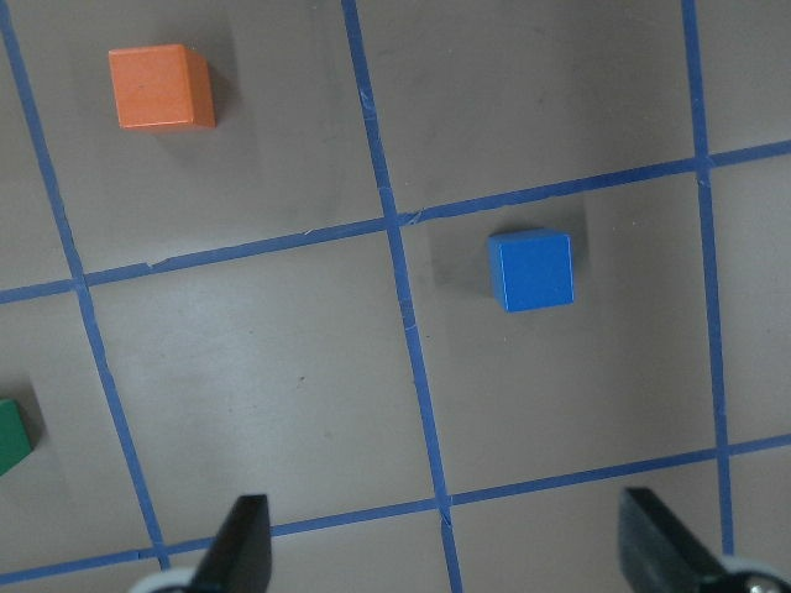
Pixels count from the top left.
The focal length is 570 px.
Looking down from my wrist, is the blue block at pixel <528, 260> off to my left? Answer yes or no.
no
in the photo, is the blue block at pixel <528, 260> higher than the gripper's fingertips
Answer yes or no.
yes
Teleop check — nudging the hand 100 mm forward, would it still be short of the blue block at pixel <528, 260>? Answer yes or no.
yes
